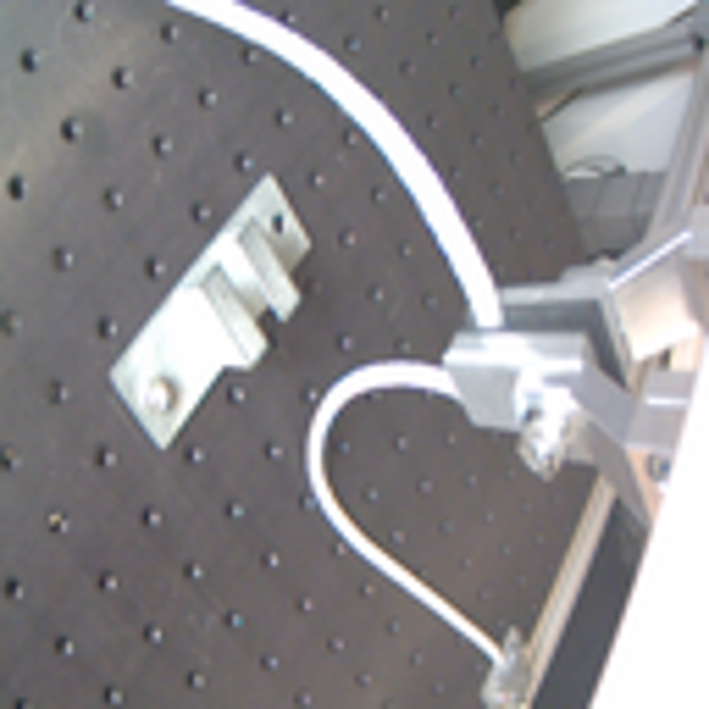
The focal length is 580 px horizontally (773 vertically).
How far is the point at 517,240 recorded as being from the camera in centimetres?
33.4

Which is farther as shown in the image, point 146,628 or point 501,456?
point 501,456

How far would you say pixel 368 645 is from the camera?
10.75 inches

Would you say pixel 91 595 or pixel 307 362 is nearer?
pixel 91 595

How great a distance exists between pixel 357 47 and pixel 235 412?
14.0cm

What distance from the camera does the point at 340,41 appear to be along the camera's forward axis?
0.26m

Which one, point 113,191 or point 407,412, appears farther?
point 407,412

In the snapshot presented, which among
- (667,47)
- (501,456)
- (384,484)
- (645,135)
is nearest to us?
(384,484)

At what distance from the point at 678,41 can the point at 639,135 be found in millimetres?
194

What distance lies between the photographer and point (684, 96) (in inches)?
36.46

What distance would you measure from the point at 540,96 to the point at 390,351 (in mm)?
985

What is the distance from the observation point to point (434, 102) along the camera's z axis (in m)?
0.29

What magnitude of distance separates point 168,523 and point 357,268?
4.65 inches

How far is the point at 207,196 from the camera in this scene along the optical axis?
0.22m

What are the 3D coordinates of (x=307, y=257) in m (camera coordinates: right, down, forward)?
(-0.018, -0.031, 0.247)

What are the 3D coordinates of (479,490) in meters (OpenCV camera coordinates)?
(0.073, 0.058, 0.318)

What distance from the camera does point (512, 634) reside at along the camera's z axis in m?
0.33

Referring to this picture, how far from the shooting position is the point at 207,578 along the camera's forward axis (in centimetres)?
22.3

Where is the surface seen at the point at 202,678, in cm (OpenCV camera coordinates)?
(-6.1, 10.1, 22.1)

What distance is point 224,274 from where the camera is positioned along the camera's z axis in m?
0.20

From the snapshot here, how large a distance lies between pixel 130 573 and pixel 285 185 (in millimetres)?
133

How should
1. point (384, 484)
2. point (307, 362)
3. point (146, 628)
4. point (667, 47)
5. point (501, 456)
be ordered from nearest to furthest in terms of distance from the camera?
1. point (146, 628)
2. point (307, 362)
3. point (384, 484)
4. point (501, 456)
5. point (667, 47)

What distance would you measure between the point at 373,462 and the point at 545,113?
3.424 ft
